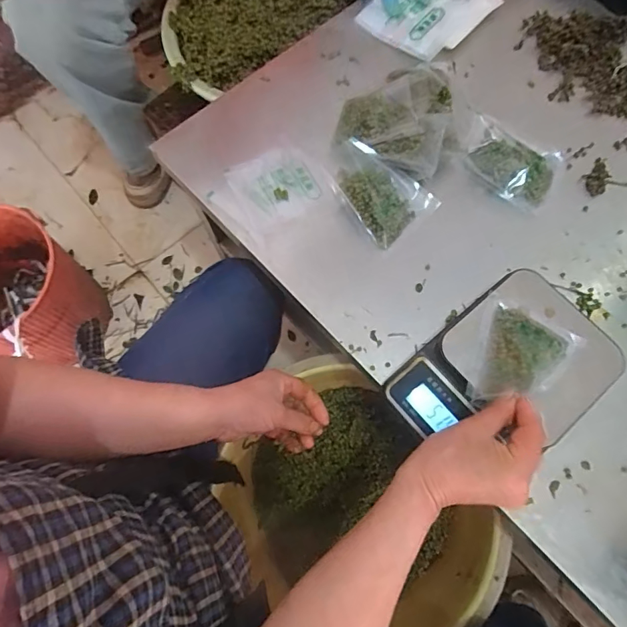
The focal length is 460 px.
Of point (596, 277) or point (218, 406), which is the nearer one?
point (218, 406)

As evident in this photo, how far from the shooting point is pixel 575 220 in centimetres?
58.7

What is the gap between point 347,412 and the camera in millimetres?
672

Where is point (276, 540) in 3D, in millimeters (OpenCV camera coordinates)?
(-55, 336, 682)

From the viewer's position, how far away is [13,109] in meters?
1.26

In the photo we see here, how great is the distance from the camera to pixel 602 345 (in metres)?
0.47

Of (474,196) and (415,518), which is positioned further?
(474,196)

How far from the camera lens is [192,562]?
14.87 inches

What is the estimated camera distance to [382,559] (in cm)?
34.1

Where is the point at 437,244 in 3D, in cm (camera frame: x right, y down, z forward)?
(15.4, -8.6, 57.2)

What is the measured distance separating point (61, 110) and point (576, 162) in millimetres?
1269

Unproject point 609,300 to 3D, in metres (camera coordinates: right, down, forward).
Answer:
(0.353, -0.016, 0.549)

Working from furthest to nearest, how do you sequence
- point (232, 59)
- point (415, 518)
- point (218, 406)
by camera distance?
point (232, 59)
point (218, 406)
point (415, 518)

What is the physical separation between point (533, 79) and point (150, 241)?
34.40 inches

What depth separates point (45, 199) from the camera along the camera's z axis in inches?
45.67

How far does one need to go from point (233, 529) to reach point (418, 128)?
0.50m

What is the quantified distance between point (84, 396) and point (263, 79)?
0.51 meters

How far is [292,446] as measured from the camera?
1.657 feet

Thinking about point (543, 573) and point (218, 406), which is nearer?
point (218, 406)

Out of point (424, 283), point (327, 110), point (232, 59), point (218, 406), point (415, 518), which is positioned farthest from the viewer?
point (232, 59)

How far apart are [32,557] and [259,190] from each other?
0.48 meters

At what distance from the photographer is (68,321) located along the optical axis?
0.84 metres

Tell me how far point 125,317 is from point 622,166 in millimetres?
957
